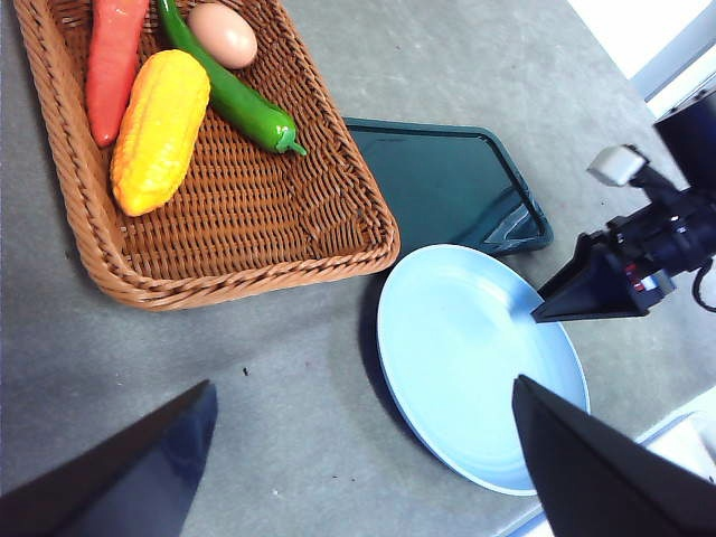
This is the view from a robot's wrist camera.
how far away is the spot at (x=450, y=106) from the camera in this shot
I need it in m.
0.617
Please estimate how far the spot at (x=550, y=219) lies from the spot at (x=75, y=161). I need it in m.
0.492
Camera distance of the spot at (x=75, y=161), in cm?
26.5
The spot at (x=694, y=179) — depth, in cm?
37.5
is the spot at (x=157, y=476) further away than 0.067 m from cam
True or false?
true
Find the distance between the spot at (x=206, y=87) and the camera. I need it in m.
0.356
